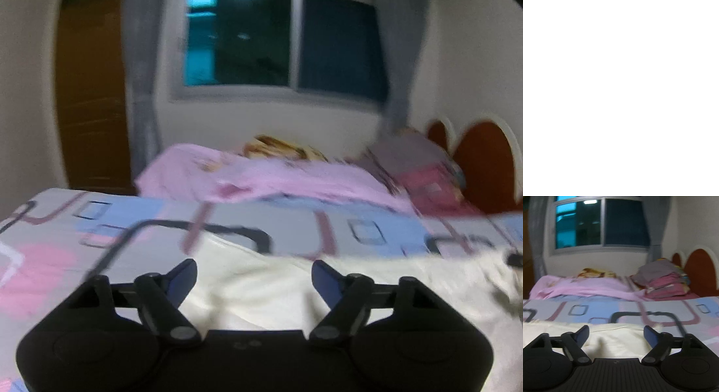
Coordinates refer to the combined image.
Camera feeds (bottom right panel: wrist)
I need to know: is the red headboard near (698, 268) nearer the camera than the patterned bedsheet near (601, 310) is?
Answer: no
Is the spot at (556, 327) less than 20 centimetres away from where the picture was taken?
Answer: no
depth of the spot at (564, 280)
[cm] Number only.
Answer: 72.0
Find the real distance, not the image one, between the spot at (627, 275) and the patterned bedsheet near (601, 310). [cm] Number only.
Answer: 143.0
